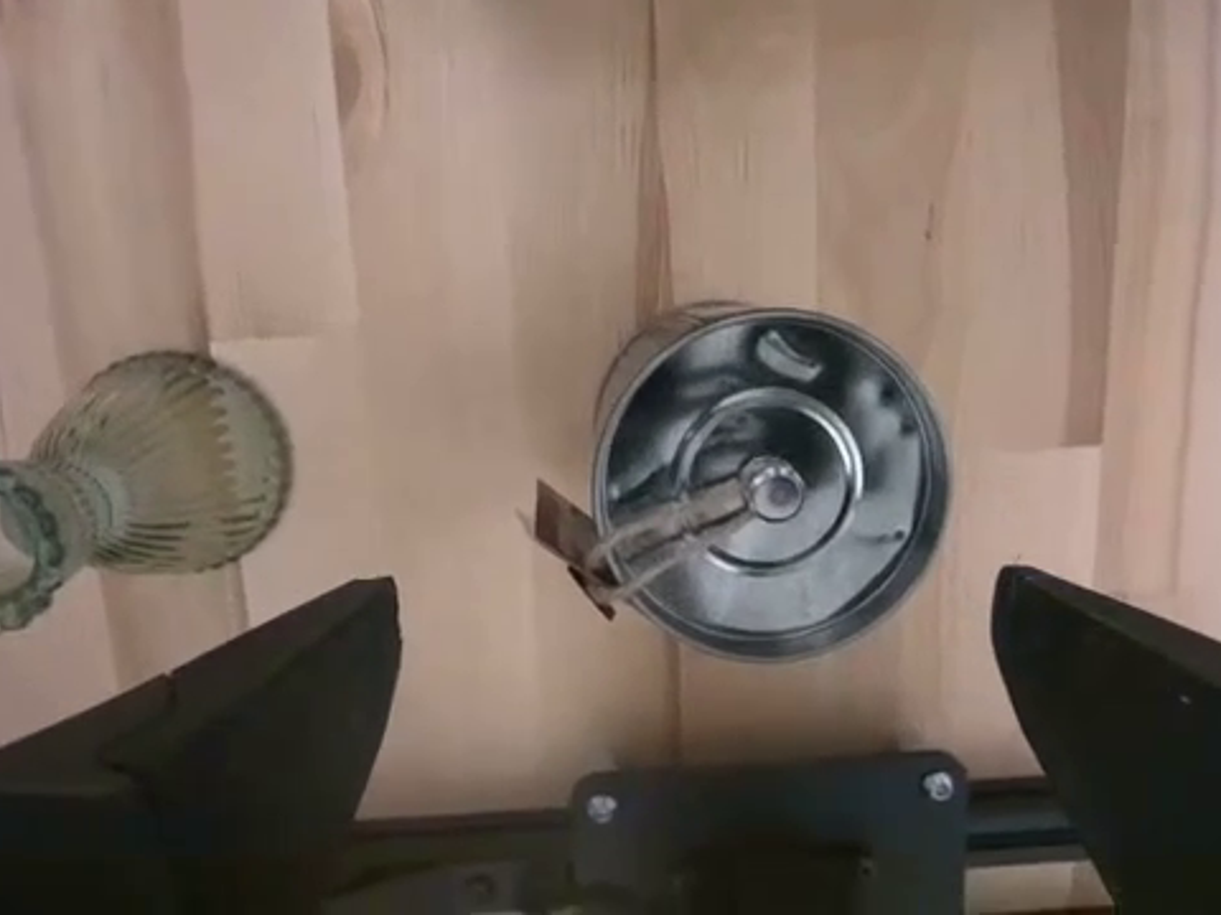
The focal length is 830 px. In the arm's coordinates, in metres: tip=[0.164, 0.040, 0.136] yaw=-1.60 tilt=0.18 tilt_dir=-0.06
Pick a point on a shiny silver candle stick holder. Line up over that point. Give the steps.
Shiny silver candle stick holder: at (769, 484)
Going straight down, the gripper lands at: (676, 501)
Error right in the picture ≈ 0.019 m
Error up in the picture ≈ 0.004 m
Picture right, in the arm's axes = (cos(yaw), sin(yaw)) = (cos(-1.60), sin(-1.60)) = (-0.029, -1.000)
Picture up, in the arm's axes = (-sin(yaw), cos(yaw)) = (1.000, -0.029)
Move = error right × picture right + error up × picture up = 0.019 × (-0.029, -1.000) + 0.004 × (1.000, -0.029) = (0.003, -0.019) m
Target = tip + move = (0.164, 0.040) + (0.003, -0.019) = (0.167, 0.021) m
Length of the move = √(0.003² + (-0.019)²) = 0.019 m
Lined up before the move (within 0.02 m)? 0.019 < 0.02, so yes
